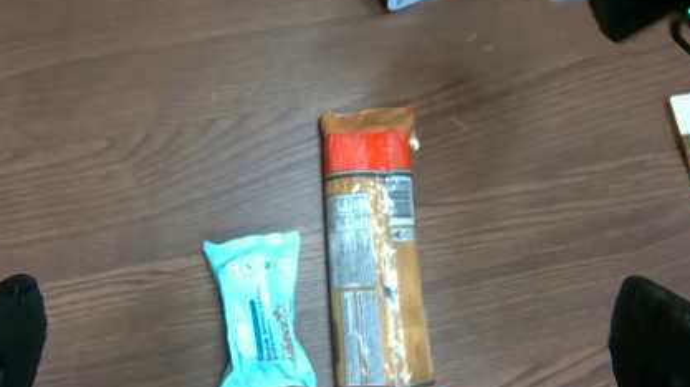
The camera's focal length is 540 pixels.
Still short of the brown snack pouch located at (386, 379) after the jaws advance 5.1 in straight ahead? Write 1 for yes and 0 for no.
1
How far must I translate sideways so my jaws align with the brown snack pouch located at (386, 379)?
0.054 m right, roughly.
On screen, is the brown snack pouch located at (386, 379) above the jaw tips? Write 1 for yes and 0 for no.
0.
